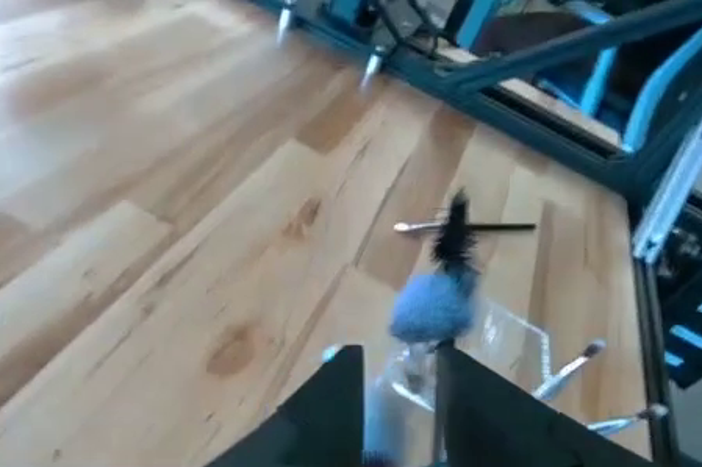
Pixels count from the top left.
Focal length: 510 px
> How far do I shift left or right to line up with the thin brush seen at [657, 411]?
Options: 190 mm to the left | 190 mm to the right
190 mm to the right
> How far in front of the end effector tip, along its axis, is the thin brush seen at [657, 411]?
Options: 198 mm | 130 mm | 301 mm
198 mm
